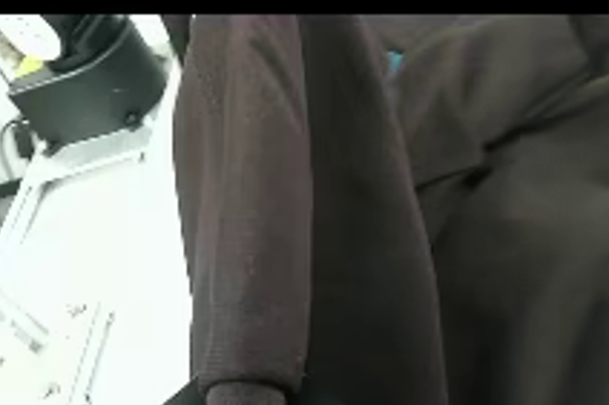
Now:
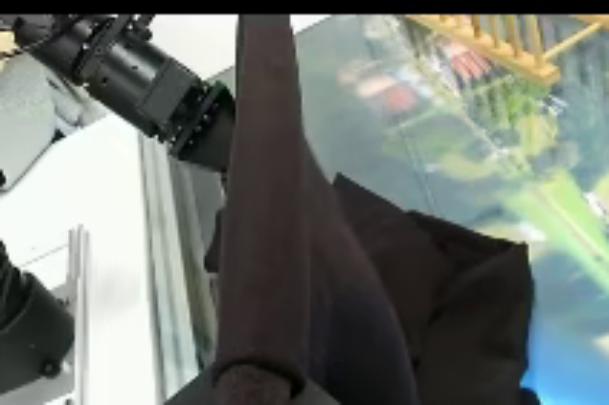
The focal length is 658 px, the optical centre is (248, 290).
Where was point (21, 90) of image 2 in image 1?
out of view
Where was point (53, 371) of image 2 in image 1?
[134, 124]
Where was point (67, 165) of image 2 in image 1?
out of view
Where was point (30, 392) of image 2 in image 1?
[110, 141]
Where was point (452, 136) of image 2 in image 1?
out of view
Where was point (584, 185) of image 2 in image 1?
out of view
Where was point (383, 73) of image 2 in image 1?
out of view
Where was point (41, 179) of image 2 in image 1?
out of view
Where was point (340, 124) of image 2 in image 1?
out of view
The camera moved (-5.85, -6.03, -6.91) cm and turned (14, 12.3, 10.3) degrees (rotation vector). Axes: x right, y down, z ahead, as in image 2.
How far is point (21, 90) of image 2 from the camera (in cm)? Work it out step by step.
Same point in image 1: out of view, so can't triangulate
Depth: about 115.6 cm
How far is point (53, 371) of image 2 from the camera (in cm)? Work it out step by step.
Same point in image 1: (134, 124)
Lens distortion: small
Corrected for the turn = (134, 124) rotated by (-14, -12.3, -10.3) degrees = (-29, 319)
Disparity in x = -29 - 53 = -82 px
Pixels from centre = -29 - 248 = -277 px
Depth = (focal length * move right - pixels from centre * move ahead) / disparity = (658 * (-5.85) - (-277) * (-6.91)) / (-82) = (-3849.3 - 1914.07) / (-82) = -5763.37 / (-82) = 70.3 cm
